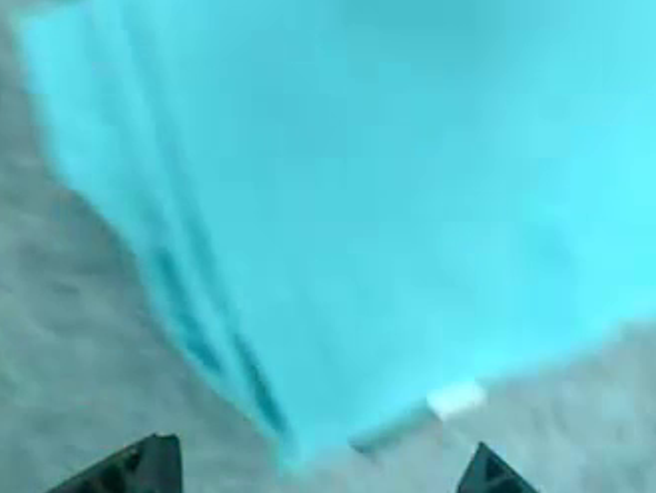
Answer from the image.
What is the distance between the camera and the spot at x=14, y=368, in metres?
0.245 m

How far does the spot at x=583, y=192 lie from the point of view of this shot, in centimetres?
23.8 cm

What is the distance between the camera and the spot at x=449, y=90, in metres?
0.230 m

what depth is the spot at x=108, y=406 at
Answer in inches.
9.9 in

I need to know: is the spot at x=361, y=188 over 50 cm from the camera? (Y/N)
N

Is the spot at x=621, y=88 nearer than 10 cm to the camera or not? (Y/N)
N

